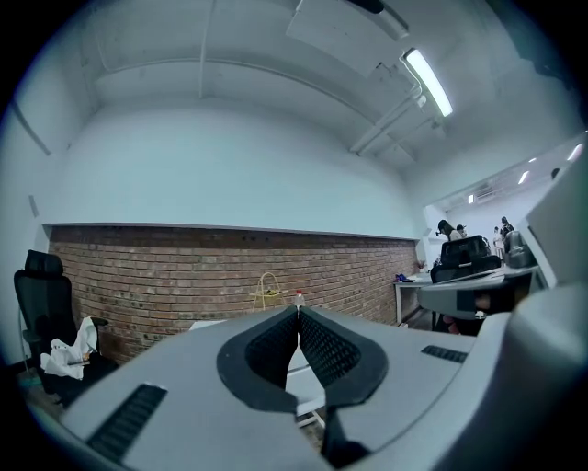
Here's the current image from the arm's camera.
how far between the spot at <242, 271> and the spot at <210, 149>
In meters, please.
1.07 m
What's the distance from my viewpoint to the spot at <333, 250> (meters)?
1.42 m
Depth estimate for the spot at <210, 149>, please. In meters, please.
0.97 m
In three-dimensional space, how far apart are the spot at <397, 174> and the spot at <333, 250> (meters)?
2.65 m
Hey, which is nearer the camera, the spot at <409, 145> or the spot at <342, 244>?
the spot at <342, 244>
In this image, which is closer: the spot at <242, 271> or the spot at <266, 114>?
the spot at <242, 271>
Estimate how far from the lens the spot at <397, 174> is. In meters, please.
2.53 m
